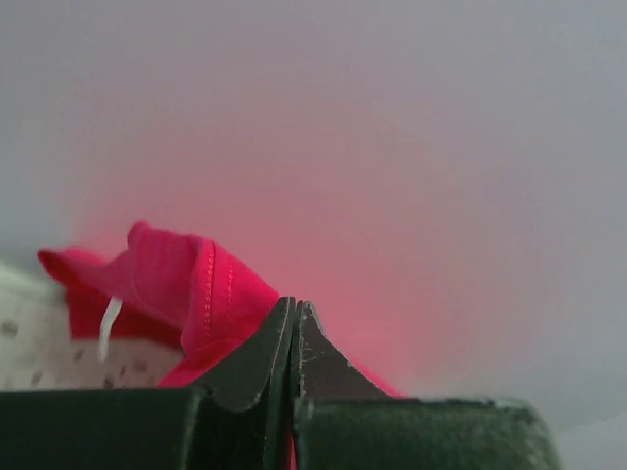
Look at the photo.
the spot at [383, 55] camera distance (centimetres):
32
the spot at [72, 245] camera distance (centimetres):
46
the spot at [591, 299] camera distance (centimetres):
52
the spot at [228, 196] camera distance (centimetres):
41
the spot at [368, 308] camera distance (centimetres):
53
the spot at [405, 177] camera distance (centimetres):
39
